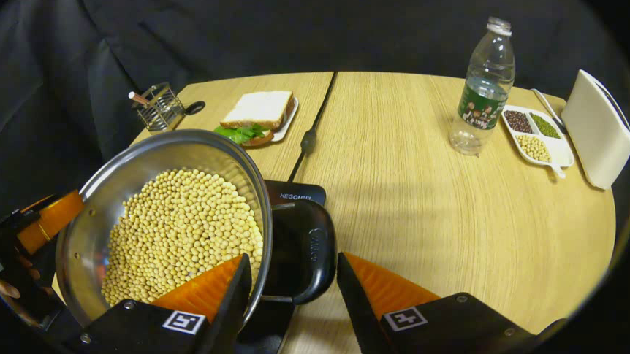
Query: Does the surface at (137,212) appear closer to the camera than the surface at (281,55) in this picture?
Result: Yes.
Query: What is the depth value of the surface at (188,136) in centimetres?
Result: Maybe 21.6 cm.
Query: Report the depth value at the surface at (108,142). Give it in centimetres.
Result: 59.0 cm, roughly.
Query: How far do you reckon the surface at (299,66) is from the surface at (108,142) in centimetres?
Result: Close to 73.1 cm.
